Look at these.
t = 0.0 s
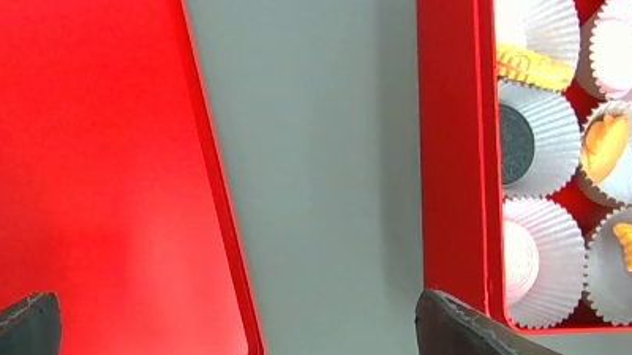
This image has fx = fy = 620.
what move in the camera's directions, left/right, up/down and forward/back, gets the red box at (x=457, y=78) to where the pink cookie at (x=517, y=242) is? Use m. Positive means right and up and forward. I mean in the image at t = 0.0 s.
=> (+0.044, -0.085, +0.028)
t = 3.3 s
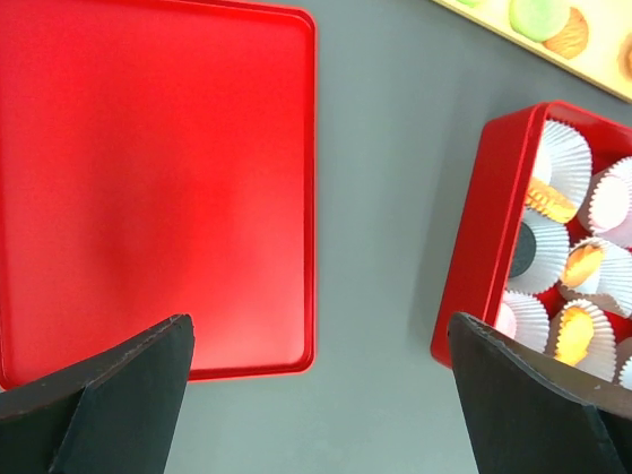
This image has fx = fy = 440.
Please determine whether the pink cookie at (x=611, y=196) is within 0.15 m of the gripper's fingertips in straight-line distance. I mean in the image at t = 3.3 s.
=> No
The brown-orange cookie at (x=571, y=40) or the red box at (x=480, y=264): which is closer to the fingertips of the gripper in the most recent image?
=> red box
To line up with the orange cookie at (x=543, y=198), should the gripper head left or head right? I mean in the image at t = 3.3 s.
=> right
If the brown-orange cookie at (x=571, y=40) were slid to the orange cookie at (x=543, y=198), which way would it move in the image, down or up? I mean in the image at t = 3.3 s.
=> down
